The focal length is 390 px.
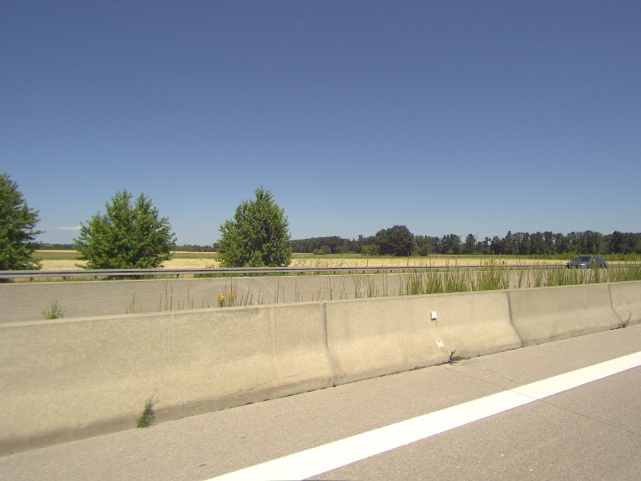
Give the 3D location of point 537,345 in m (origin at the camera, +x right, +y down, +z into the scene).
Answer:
(3.29, 1.53, 6.02)

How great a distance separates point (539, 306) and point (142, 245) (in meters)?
23.2

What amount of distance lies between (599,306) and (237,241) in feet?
77.2

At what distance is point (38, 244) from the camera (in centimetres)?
2297

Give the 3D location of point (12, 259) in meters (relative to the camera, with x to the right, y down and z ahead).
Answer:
(-16.54, 0.96, 20.97)

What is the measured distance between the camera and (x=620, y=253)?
1303 cm

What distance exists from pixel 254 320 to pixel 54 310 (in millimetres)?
2708

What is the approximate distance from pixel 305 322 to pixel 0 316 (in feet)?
11.7

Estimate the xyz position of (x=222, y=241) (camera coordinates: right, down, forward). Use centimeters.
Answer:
(-741, 8, 2984)

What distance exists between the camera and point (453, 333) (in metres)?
5.51

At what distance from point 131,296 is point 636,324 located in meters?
9.35

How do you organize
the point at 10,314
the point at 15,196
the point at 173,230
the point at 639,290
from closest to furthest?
1. the point at 10,314
2. the point at 639,290
3. the point at 15,196
4. the point at 173,230

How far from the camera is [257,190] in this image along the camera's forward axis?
2903 centimetres

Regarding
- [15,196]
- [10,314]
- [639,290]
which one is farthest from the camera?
[15,196]

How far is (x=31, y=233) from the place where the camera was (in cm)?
2288

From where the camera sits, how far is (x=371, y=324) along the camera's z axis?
15.6ft

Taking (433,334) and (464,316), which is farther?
(464,316)

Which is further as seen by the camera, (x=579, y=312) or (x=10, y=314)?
(x=579, y=312)

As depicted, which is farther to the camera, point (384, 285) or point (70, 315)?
point (384, 285)

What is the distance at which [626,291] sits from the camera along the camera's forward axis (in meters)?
8.74

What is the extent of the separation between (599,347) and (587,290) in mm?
2090

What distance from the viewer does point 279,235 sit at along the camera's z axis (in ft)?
95.1

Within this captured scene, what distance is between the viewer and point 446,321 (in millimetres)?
5485
